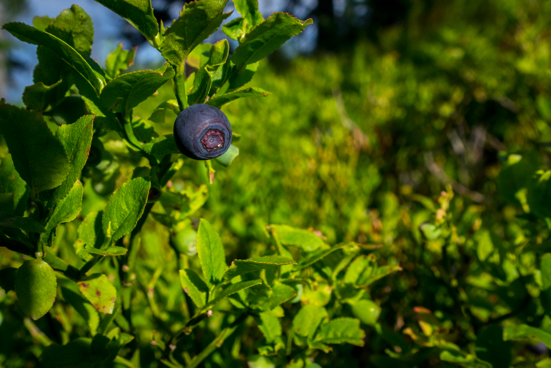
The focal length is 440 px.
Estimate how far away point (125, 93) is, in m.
0.06
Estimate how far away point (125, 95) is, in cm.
6.0
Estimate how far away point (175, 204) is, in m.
0.08
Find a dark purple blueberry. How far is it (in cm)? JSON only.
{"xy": [202, 132], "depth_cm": 5.7}
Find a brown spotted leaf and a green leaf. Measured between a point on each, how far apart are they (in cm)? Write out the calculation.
Brown spotted leaf: at (99, 292), depth ≈ 6.7 cm
Green leaf: at (74, 151), depth ≈ 5.8 cm
Difference in the image plane ≈ 2.1 cm
Depth difference = 6.7 - 5.8 = 0.9 cm
Straight-line distance = sqrt(difference in the image plane^2 + depth difference^2) = sqrt(2.1^2 + 0.9^2) = 2.3 cm
